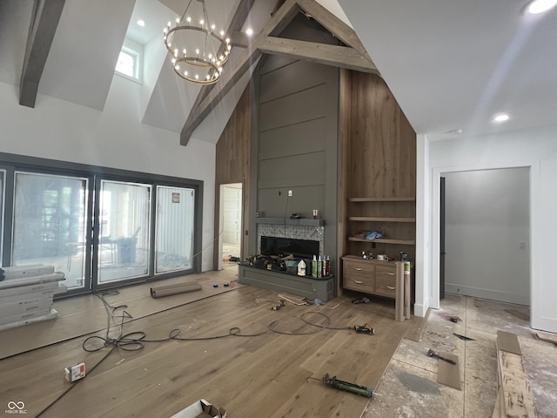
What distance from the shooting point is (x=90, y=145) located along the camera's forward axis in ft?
15.1

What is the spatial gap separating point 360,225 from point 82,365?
14.5ft

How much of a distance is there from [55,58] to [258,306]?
4.93m

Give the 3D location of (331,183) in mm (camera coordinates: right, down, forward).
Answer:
(978, -477, 4703)

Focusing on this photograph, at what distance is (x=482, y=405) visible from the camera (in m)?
2.01

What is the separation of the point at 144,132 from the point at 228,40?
304 cm

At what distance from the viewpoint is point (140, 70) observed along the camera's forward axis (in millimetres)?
5250

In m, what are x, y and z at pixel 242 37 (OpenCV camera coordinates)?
(-0.68, -3.23, 4.77)

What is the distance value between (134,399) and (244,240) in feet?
14.1

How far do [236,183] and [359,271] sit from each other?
3.62 meters

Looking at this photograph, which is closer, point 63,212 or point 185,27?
point 185,27

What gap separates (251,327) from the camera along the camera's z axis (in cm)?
329

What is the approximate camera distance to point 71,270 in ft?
14.8

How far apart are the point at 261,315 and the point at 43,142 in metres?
4.42

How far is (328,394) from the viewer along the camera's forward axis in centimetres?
211

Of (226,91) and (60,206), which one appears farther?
(226,91)

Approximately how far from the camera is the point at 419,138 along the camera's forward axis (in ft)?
12.5

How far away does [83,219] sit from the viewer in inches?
182

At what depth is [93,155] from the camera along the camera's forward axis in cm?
462

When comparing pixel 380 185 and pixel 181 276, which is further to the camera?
pixel 181 276

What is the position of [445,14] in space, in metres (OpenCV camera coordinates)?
(1.02, -1.19, 1.55)

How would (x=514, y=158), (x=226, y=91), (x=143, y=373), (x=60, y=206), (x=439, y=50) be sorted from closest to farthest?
1. (x=439, y=50)
2. (x=143, y=373)
3. (x=514, y=158)
4. (x=60, y=206)
5. (x=226, y=91)

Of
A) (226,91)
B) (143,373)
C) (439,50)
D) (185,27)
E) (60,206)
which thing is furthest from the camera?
(226,91)
